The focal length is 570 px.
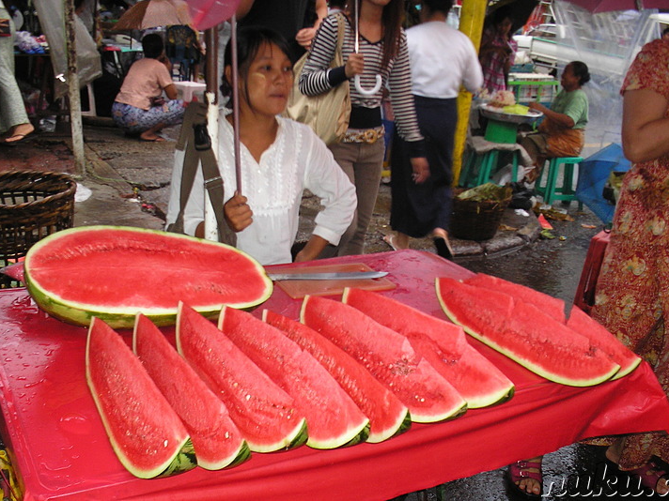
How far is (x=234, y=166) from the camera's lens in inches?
99.9

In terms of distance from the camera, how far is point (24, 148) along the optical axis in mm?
7208

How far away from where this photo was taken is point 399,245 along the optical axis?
5.27 m

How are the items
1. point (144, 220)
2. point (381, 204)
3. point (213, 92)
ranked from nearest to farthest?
point (213, 92)
point (144, 220)
point (381, 204)

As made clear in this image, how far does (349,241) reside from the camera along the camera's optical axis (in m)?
3.54

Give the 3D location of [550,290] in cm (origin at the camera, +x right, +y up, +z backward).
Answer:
(195, -36, -519)

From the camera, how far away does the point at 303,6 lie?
3.77 metres

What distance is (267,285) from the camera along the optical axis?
1.84 metres

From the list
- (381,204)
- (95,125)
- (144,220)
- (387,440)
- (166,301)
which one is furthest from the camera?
(95,125)

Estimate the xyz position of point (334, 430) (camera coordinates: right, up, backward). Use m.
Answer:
(0.00, -0.39, -1.25)

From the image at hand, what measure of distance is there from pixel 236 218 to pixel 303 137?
709 mm

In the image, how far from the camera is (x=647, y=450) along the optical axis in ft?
9.13

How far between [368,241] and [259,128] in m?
3.28

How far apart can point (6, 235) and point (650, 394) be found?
9.92ft

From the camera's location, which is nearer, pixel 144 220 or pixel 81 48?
pixel 144 220

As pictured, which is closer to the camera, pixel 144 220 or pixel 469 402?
pixel 469 402

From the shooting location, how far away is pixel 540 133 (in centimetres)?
754

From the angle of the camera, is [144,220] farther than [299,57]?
Yes

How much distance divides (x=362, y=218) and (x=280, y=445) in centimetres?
282

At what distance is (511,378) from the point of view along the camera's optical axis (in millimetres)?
1600

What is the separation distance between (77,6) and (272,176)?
23.3 feet

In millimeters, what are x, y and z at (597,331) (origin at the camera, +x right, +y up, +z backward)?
(815, -252, -1783)

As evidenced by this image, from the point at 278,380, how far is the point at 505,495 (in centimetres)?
193
